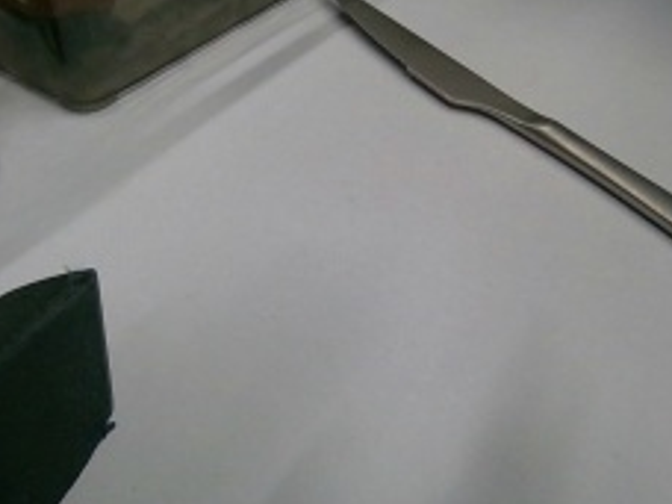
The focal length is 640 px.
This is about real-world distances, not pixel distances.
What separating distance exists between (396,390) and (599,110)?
159 millimetres

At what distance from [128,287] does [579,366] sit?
12.0cm

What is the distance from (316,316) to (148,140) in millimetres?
89

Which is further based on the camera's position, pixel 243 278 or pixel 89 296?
pixel 243 278

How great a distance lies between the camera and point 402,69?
0.838 feet

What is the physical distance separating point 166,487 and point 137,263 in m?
0.065

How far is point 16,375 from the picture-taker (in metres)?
0.070

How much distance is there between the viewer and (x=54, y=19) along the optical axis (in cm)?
19.3

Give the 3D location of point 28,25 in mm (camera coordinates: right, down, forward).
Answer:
(-94, -70, 199)

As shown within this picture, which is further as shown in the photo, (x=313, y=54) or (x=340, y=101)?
(x=313, y=54)

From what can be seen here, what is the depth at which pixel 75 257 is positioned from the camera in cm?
17.6

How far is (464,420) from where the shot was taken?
0.497 ft

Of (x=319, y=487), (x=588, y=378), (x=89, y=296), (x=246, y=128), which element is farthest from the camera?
(x=246, y=128)

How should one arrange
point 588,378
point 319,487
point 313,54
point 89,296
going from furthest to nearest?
point 313,54, point 588,378, point 319,487, point 89,296

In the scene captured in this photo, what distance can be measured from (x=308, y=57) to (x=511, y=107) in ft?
0.271

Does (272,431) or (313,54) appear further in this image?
(313,54)

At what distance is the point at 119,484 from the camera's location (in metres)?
0.136

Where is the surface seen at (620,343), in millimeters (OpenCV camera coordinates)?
(77, 25, 170)

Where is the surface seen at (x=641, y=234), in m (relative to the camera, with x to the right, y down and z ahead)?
(0.098, -0.006, 0.201)

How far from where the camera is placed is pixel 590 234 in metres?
0.200

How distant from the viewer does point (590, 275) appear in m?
0.187

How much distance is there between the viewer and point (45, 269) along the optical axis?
17.3 centimetres

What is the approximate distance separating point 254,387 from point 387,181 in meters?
0.086
